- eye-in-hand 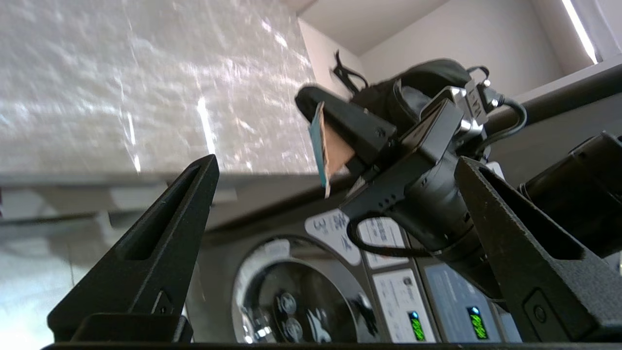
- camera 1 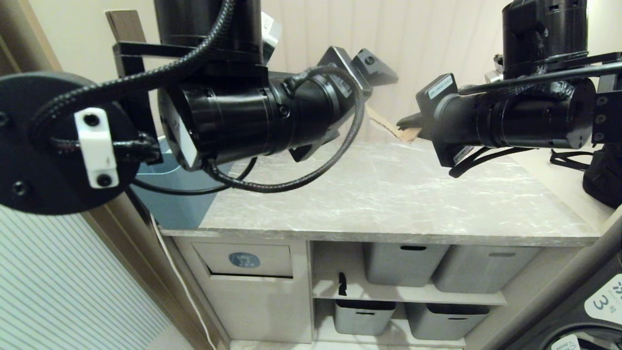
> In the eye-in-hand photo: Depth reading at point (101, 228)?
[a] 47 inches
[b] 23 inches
a
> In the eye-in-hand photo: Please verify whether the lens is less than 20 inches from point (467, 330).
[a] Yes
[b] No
b
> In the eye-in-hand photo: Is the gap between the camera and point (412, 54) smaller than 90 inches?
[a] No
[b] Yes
b
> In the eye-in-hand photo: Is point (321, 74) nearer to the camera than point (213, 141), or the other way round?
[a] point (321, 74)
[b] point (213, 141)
b
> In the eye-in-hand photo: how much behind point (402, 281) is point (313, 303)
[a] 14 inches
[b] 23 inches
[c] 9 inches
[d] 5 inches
c
